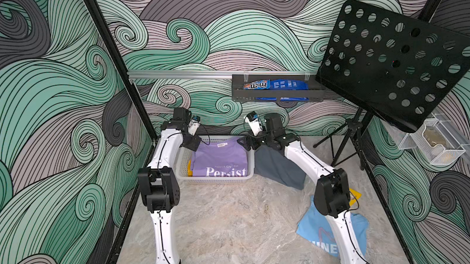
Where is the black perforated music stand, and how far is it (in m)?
(384, 61), 0.660 m
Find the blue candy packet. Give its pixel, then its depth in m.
(284, 84), 0.937 m
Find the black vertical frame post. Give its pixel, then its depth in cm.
(96, 8), 76.6 cm
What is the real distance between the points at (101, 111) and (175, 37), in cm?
41.2
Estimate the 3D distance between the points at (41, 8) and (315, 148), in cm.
117.7
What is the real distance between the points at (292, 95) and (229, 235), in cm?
64.1
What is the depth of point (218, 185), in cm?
102.9
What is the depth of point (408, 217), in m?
0.894
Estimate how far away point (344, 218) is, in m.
0.635
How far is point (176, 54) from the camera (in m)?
0.930
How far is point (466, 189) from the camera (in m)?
0.660
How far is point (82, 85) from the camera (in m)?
0.733
